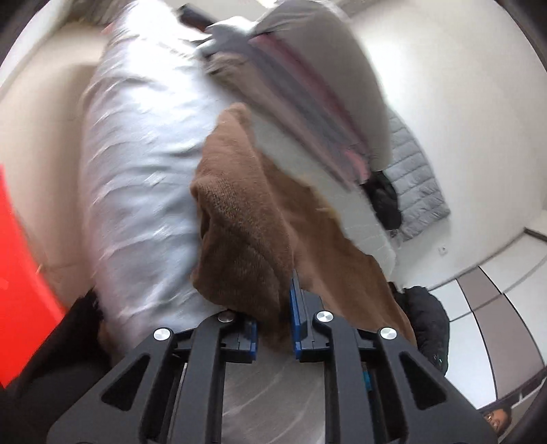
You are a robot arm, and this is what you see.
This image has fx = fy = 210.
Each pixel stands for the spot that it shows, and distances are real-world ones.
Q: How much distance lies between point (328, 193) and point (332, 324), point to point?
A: The distance from point (328, 193) to point (332, 324) is 0.730 meters.
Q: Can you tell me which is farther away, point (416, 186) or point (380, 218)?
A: Comparing how far point (416, 186) and point (380, 218) are from the camera, the farther is point (416, 186).
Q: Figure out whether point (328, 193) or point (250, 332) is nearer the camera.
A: For point (250, 332) versus point (328, 193), closer to the camera is point (250, 332).
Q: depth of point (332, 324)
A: The distance between the lens and point (332, 324) is 0.073 meters.
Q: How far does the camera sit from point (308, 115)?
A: In camera coordinates, point (308, 115) has a depth of 0.736 meters.
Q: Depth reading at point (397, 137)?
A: In this image, the depth of point (397, 137) is roughly 1.729 meters.
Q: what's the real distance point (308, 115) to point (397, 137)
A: Straight-line distance, point (308, 115) to point (397, 137): 1.583 meters.
